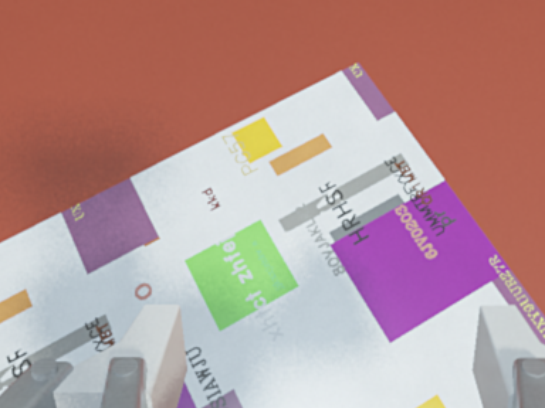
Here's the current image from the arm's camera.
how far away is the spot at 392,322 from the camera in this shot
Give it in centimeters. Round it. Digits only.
26
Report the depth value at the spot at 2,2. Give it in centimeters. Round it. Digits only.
35
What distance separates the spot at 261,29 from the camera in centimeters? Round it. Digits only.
33
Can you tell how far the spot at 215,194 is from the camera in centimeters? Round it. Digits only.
29
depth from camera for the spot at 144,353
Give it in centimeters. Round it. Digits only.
13
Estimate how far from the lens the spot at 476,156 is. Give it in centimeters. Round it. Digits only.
29
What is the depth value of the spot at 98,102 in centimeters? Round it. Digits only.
32
